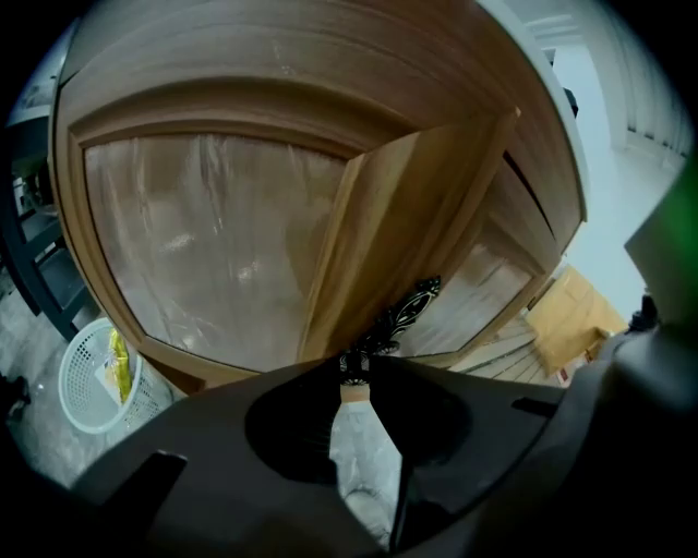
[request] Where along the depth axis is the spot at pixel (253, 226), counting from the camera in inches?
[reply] 2.7 inches
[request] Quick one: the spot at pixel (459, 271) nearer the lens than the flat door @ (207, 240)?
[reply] no
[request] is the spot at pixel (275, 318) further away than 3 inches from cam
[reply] yes
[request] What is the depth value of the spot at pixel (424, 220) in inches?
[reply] 3.1 inches
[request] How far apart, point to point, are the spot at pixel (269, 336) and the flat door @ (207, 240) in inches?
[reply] 3.2 inches
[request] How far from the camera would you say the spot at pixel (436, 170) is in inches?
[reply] 2.5 inches
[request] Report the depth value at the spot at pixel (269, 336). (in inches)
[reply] 4.6 inches
